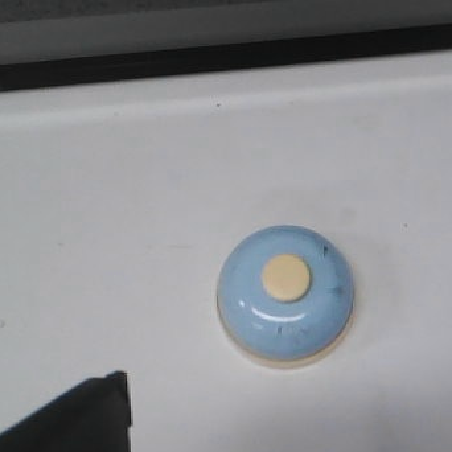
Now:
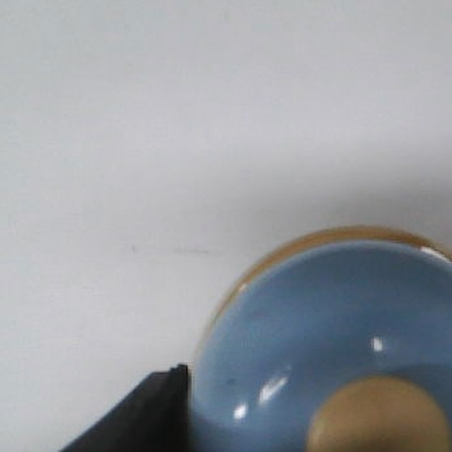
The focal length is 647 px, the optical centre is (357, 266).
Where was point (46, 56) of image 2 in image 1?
[111, 148]
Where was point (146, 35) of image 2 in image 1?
[164, 136]
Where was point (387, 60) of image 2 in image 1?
[293, 144]
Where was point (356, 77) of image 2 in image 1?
[276, 153]
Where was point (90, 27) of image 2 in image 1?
[135, 133]
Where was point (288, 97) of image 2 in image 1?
[240, 164]
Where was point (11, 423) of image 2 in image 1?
[84, 340]
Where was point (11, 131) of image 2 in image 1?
[90, 186]
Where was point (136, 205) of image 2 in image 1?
[158, 221]
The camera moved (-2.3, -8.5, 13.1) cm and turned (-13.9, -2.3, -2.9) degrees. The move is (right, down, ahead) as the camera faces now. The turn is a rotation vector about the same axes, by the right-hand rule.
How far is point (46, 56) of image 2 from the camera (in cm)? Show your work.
Same point in image 1: (111, 148)
Lens distortion: small
With the camera's turn undone = (111, 148) rotated by (13.9, 2.3, 2.9) degrees = (133, -35)
Parallax in y = -35 − 56 = -91 px
Pixels from centre = -35 − 266 = -301 px
Depth = (focal length × move down − pixels from centre × move ahead) ÷ parallax = (647 × (-8.5) − (-301) × 13.1) ÷ (-91) = (-5499.5 − (-3943.1)) ÷ (-91) = -1556.4 ÷ (-91) = 17.1 cm
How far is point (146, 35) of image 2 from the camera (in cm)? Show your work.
Same point in image 1: (164, 136)
Lens distortion: small
With the camera's turn undone = (164, 136) rotated by (13.9, 2.3, 2.9) degrees = (188, -47)
Parallax in y = -47 − 35 = -82 px
Pixels from centre = -47 − 266 = -313 px
Depth = (focal length × move down − pixels from centre × move ahead) ÷ parallax = (647 × (-8.5) − (-313) × 13.1) ÷ (-82) = (-5499.5 − (-4100.3)) ÷ (-82) = -1399.2 ÷ (-82) = 17.1 cm
